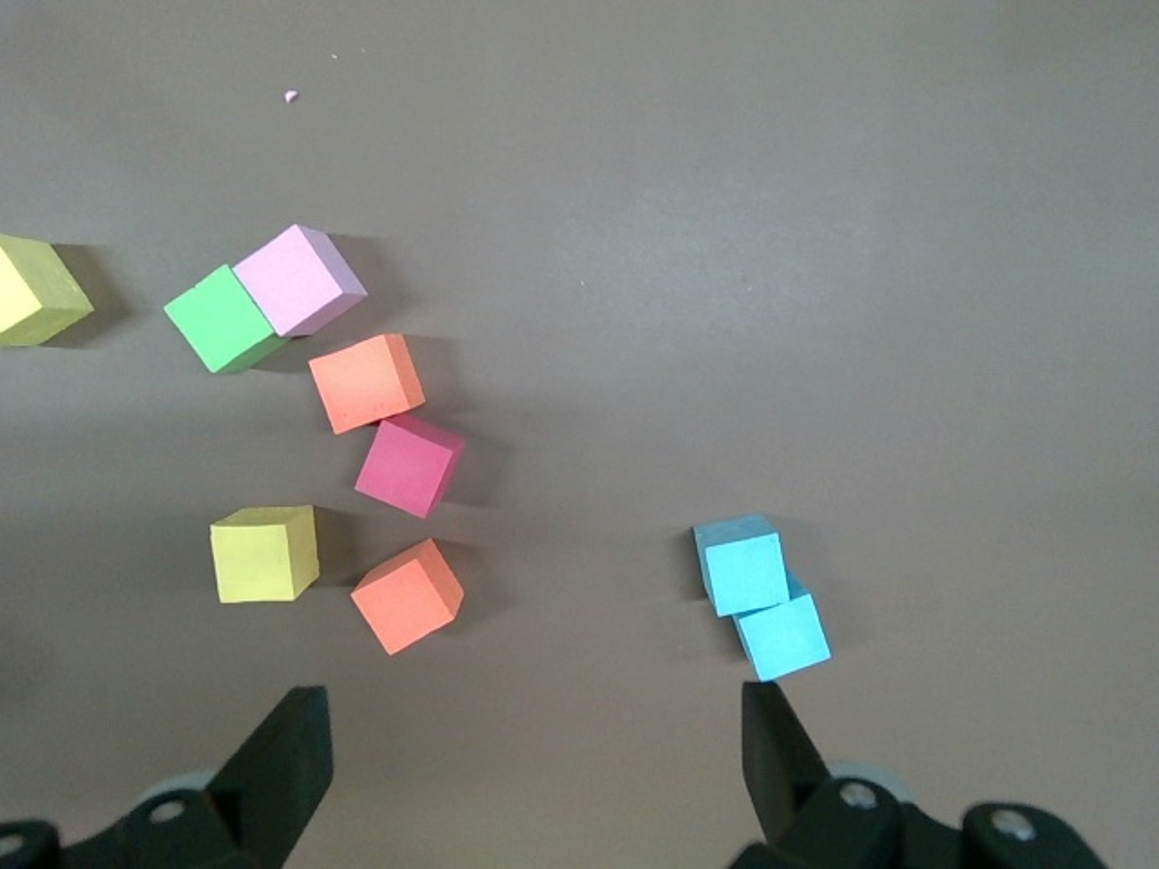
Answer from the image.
Sliding the green block located at column 227, row 330 over to the orange block located at column 411, row 596 would move it in the image in this vertical direction: down.
Horizontal move in the image needed to bring the orange block located at column 411, row 596 to the green block located at column 227, row 330: left.
The way the mauve-pink block located at column 299, row 279 must go, vertically in the frame, to land at the yellow cube located at column 263, row 544 is down.
Centring the mauve-pink block located at column 299, row 279 horizontally in the photo means moving it to the right.
